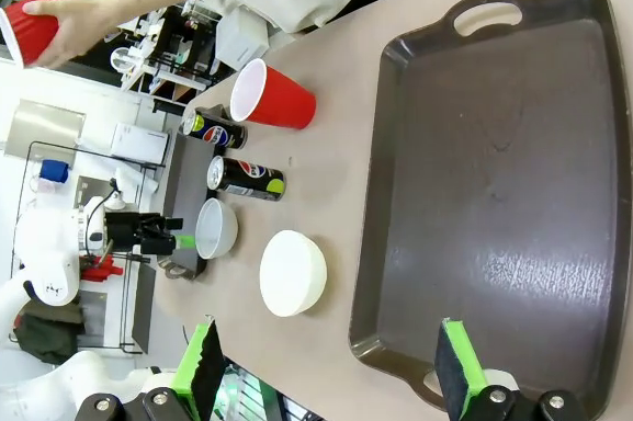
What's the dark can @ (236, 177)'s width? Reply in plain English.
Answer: It measures about 0.048 m.
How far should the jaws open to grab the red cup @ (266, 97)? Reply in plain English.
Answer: That'd be about 0.079 m.
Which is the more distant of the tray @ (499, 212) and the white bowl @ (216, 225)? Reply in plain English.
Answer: My answer is the white bowl.
